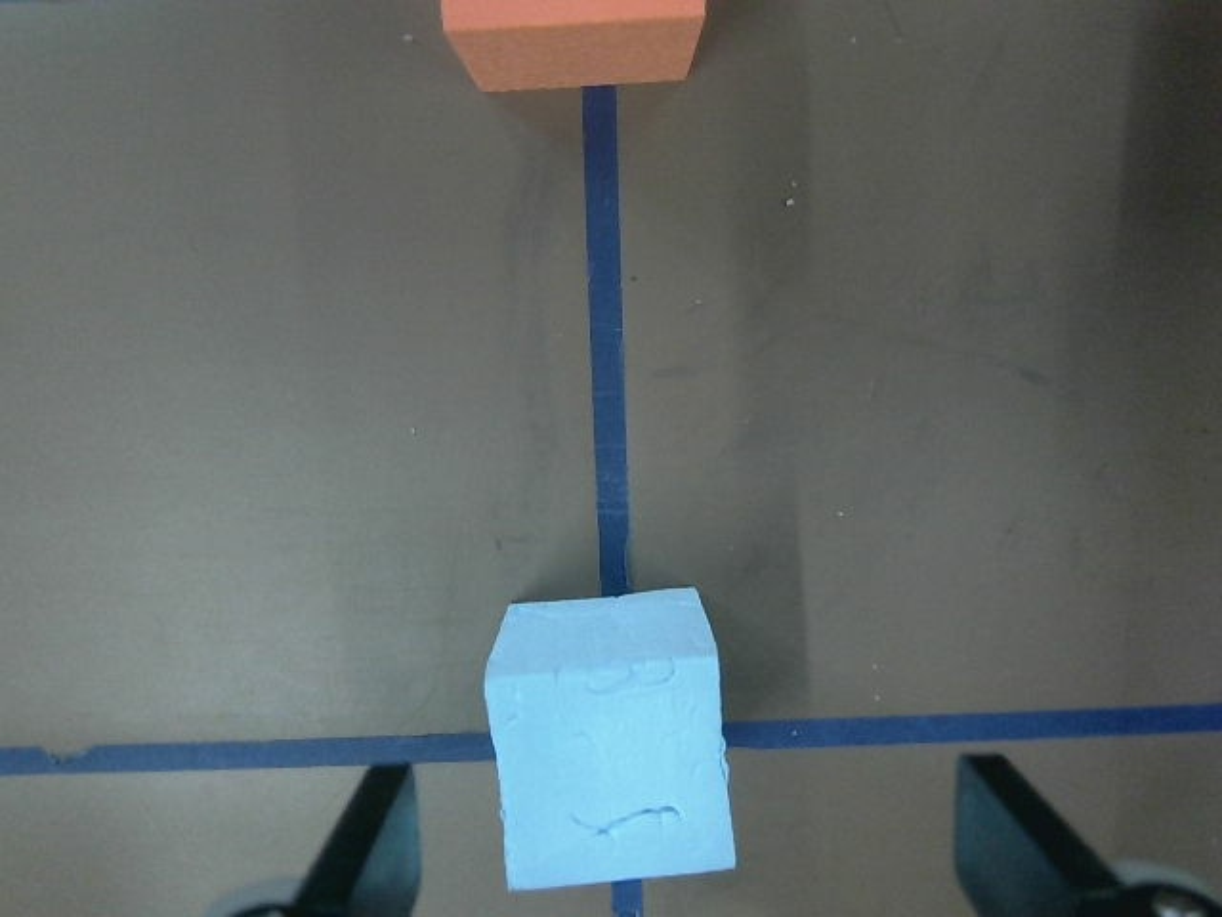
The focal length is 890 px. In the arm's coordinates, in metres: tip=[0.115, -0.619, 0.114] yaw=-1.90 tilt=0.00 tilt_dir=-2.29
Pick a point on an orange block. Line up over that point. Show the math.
Orange block: pixel (516, 42)
Where the gripper would land: (661, 657)
Error right in the image ~ -0.032 m
Error up in the image ~ 0.152 m
Image right, in the arm's axes = (cos(yaw), sin(yaw)) = (cos(-1.90), sin(-1.90)) = (-0.323, -0.946)
Image up, in the arm's axes = (-sin(yaw), cos(yaw)) = (0.946, -0.323)
Move = error right * image right + error up * image up = -0.032 * (-0.323, -0.946) + 0.152 * (0.946, -0.323) = (0.154, -0.019) m
Goal = tip + move = (0.115, -0.619) + (0.154, -0.019) = (0.269, -0.638) m
Distance to move = sqrt(0.154**2 + (-0.019)**2) = 0.155 m
Lined up already (within 0.02 m)? 0.155 >= 0.02, so no
